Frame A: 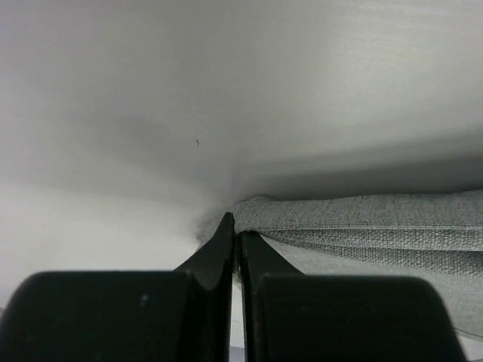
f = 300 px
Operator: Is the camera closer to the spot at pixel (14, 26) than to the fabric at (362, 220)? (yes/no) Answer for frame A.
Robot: Yes
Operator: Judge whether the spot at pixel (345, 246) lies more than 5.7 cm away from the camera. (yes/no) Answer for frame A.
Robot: Yes
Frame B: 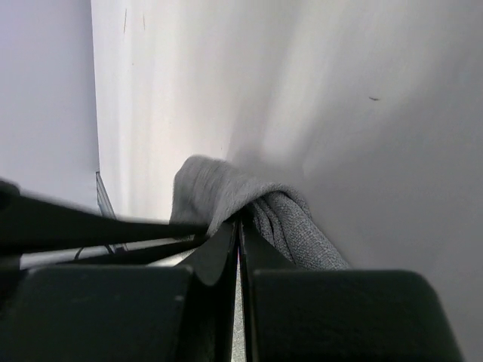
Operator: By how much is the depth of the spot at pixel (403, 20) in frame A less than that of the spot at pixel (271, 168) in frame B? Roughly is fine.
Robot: 6 cm
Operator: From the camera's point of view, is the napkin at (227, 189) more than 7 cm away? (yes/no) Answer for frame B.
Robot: Yes
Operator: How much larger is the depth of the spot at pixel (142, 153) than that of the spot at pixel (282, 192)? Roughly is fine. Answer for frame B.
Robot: ~19 cm
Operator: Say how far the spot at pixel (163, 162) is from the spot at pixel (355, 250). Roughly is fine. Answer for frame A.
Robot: ~9 cm
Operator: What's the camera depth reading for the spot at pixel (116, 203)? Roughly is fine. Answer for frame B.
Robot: ~50 cm
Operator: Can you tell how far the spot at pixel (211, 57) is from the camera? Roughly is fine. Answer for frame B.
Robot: ~17 cm
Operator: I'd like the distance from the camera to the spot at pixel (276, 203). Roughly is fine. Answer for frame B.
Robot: ~12 cm
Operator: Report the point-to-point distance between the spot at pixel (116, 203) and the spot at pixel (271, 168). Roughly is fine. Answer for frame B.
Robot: ~42 cm
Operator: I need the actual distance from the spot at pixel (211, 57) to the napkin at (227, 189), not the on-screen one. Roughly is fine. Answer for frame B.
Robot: ~9 cm
